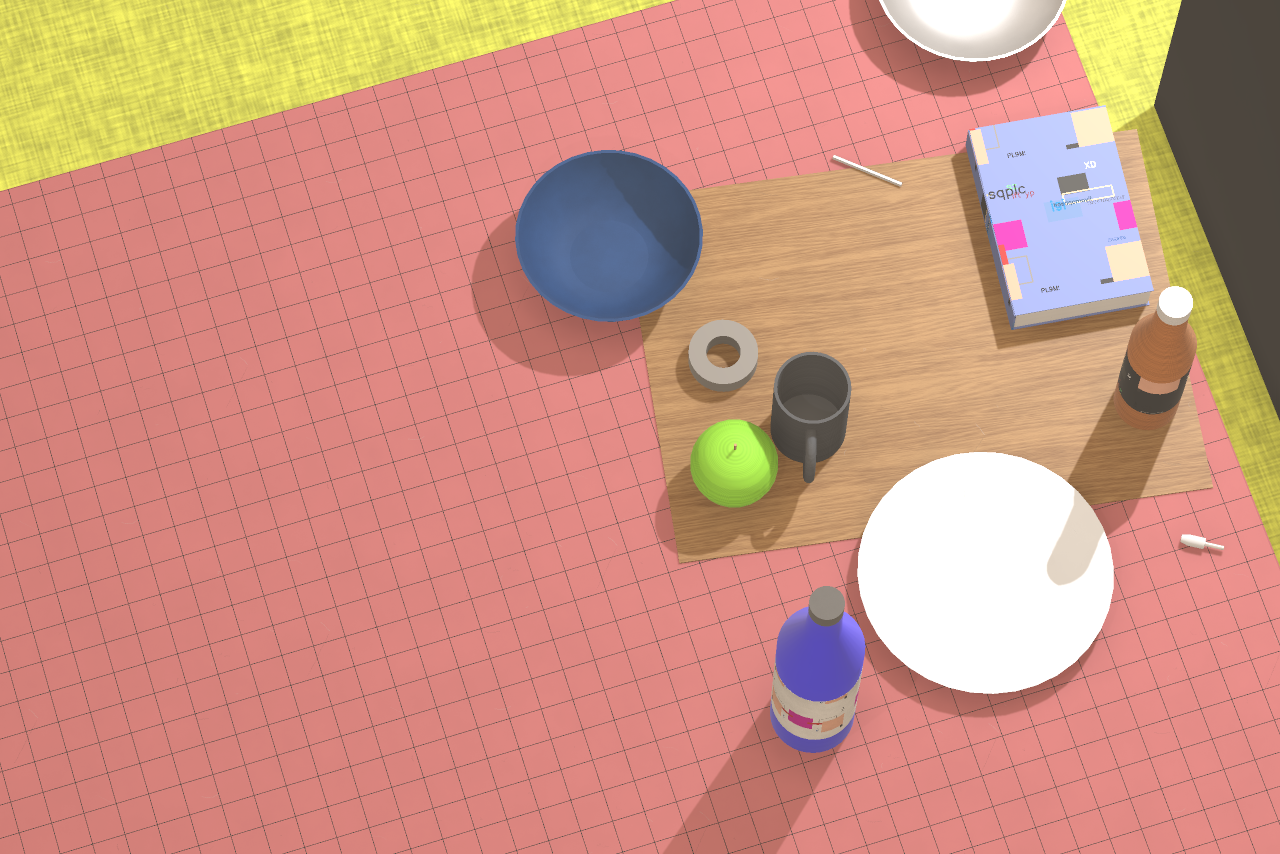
Q: Of the point at (1099,91) and the point at (32,211), is the latter farther from the camera?
A: No.
Q: Of the point at (1163,235) and the mug at (810,409), is the latter farther from the camera?
A: No.
Q: Less than 6 feet from the camera: is that where the book at (1058,217) is?
A: No.
Q: Kindly provide the distance between the plug at (1198,542) and the point at (734,336).
A: Around 1.5 feet.
Q: How far back from the lens is the plug at (1198,542)?
A: Around 12.9 feet.
